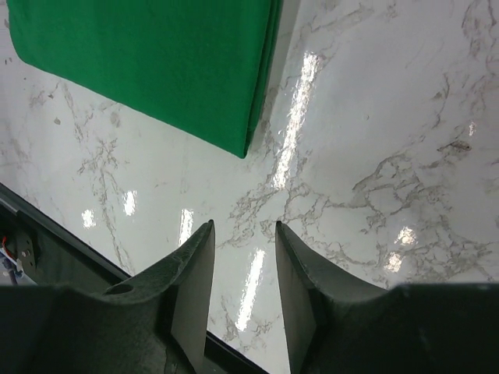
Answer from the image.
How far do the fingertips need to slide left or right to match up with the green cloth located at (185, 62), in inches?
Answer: left 1.4 inches
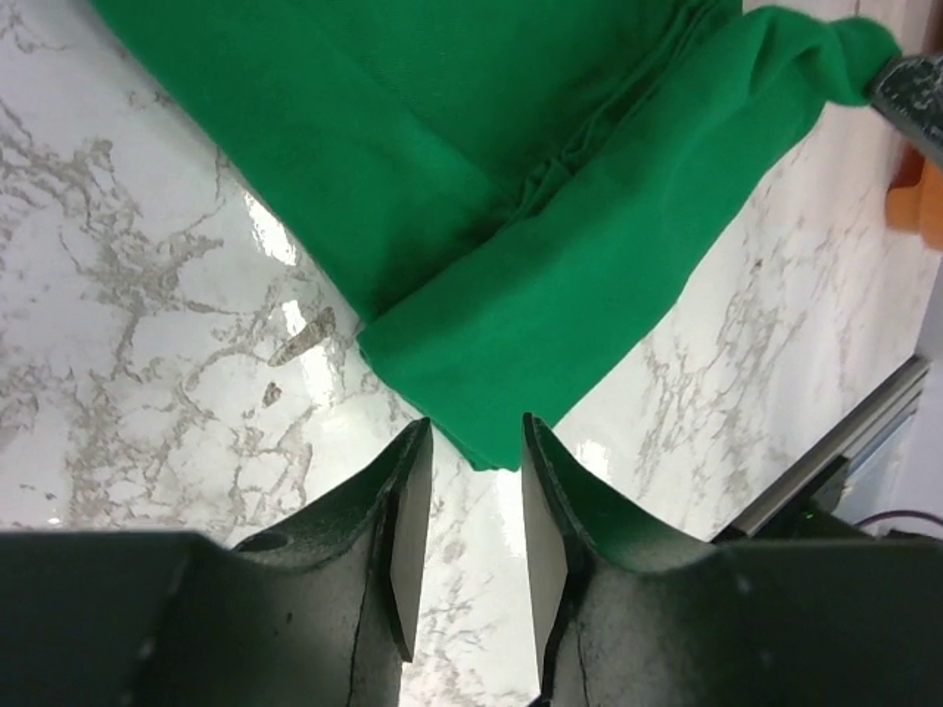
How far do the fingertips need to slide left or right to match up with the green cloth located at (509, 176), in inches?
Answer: right 0.5 inches
